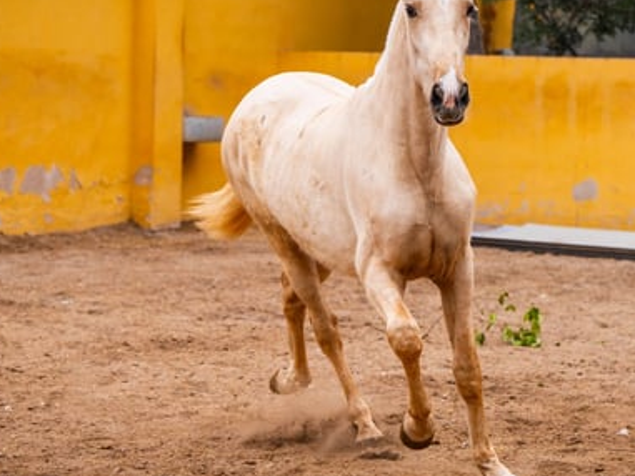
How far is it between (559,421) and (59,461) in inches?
86.7

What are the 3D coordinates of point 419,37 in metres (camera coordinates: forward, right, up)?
(5.14, 0.34, 0.67)

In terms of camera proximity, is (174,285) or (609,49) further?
(609,49)

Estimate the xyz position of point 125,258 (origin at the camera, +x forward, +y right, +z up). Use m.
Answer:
(12.40, -1.53, -0.17)

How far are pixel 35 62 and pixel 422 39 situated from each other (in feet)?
28.2

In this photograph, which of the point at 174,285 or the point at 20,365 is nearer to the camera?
the point at 20,365

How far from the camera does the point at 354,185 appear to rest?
19.2ft

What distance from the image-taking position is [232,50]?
49.2 ft

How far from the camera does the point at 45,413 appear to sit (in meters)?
7.15

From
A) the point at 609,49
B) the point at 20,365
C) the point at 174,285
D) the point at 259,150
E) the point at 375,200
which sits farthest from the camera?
the point at 609,49

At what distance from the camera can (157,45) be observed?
1398 cm

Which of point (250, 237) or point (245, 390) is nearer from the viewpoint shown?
point (245, 390)

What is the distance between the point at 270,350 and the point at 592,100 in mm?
5983

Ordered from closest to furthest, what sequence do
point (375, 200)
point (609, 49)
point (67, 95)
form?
point (375, 200) < point (67, 95) < point (609, 49)

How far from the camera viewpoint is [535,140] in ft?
45.8

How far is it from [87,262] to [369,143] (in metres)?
6.69

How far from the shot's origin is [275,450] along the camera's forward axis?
647cm

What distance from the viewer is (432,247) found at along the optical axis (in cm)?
560

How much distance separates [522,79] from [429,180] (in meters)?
8.66

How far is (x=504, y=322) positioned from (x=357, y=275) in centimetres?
378

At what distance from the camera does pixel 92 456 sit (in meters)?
6.31

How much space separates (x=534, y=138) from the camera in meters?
14.0

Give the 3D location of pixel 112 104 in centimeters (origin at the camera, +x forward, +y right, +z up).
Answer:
(1394, -184, 120)
